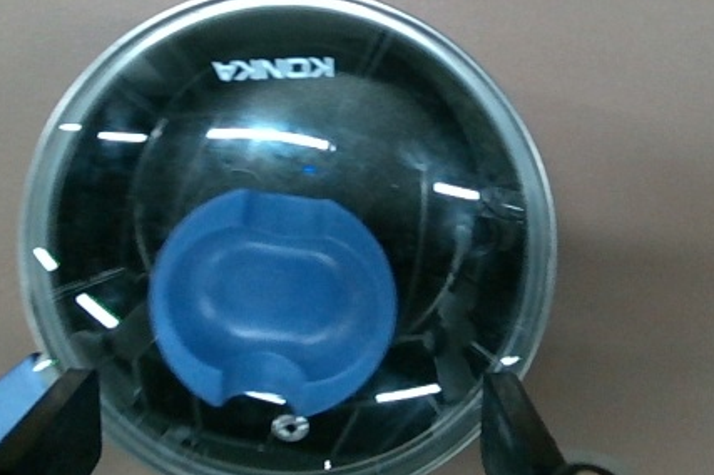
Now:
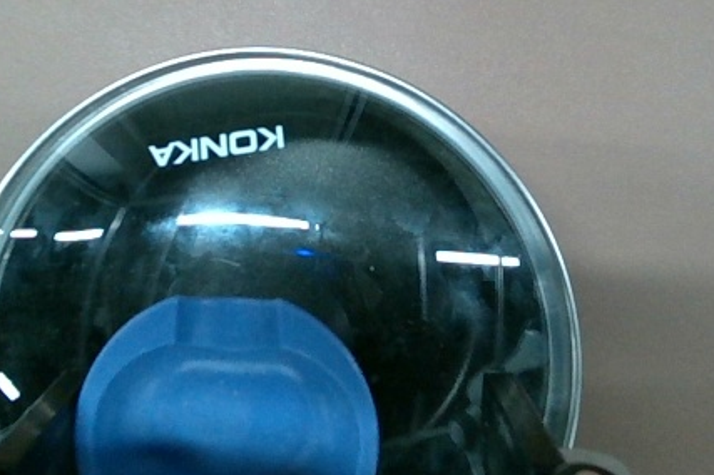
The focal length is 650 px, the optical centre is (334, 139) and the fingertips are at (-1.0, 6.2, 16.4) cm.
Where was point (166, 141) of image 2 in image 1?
[229, 59]
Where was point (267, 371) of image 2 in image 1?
[308, 256]
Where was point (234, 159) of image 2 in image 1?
[289, 82]
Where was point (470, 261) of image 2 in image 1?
[474, 191]
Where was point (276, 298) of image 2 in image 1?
[324, 198]
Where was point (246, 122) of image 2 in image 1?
[299, 51]
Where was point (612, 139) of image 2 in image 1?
[603, 104]
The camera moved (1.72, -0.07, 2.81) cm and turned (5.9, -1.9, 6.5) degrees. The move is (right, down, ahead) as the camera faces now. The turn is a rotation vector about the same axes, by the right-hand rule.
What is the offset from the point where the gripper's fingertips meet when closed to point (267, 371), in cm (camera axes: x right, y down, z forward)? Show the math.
Same point in image 1: (308, 256)
Lens distortion: small
With the camera's turn undone = (308, 256) rotated by (-5.9, 1.9, -6.5) degrees = (347, 327)
Parallax in x = 347 - 267 = 80 px
Pixels from centre = 347 - 334 = 13 px
Depth = (focal length × move right - pixels from centre × move ahead) / parallax = (650 × 1.72 - 13 × 2.81) / 80 = (1118 - 36.53) / 80 = 1081.47 / 80 = 13.5 cm
Right of the camera = (x - centre x) × depth / focal length = (267 - 334) × 13.5 / 650 = -1.4 cm
Down from the camera = (y - centre y) × depth / focal length = (371 - 139) × 13.5 / 650 = 4.8 cm
From the fingertips = (right, down, depth) - fingertips = (-1.4, 4.8, 13.5) - (-1.0, 6.2, 16.4) = (-0.4, -1.4, -2.9) cm
Between the fingers? maybe
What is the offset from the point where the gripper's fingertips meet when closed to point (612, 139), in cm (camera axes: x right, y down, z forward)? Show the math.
Same point in image 1: (603, 104)
Lens distortion: small, but the shift is too small to rely on once the turn is undone
Depth ≈ 25.5 cm
Right of the camera = (x - centre x) × depth / focal length = (612 - 334) × 25.5 / 650 = 10.9 cm
Down from the camera = (y - centre y) × depth / focal length = (139 - 139) × 25.5 / 650 = 0.0 cm
From the fingertips = (right, down, depth) - fingertips = (10.9, 0.0, 25.5) - (-1.0, 6.2, 16.4) = (11.9, -6.2, 9.1) cm
Between the fingers? no
